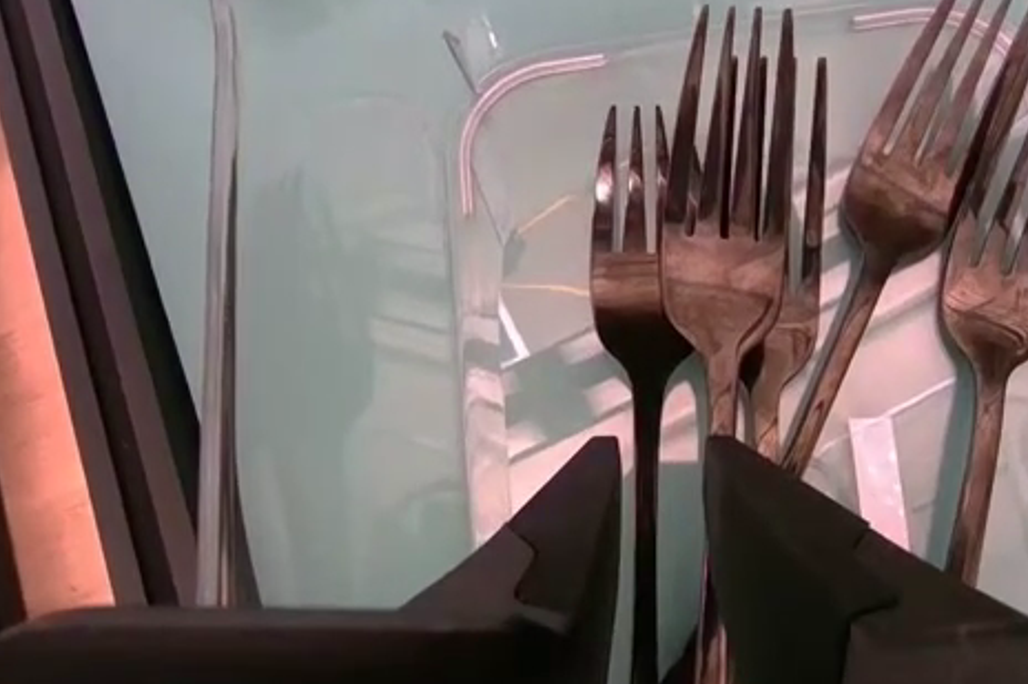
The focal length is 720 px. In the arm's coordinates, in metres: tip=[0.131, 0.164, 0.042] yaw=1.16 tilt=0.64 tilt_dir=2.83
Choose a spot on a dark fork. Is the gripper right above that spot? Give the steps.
Dark fork: pixel (645, 346)
Spot straight below the gripper: (655, 487)
Offset right in the picture ≈ -0.002 m
Offset up in the picture ≈ 0.029 m
Picture right, in the arm's axes = (cos(yaw), sin(yaw)) = (cos(1.16), sin(1.16)) = (0.399, 0.917)
Picture up, in the arm's axes = (-sin(yaw), cos(yaw)) = (-0.917, 0.399)
Move = offset right * picture right + offset up * picture up = -0.002 * (0.399, 0.917) + 0.029 * (-0.917, 0.399) = (-0.027, 0.010) m
Target = tip + move = (0.131, 0.164) + (-0.027, 0.010) = (0.104, 0.174) m
Length of the move = sqrt((-0.027)^2 + 0.010^2) = 0.029 m
Lined up (within 0.02 m)? 0.029 >= 0.02, so no
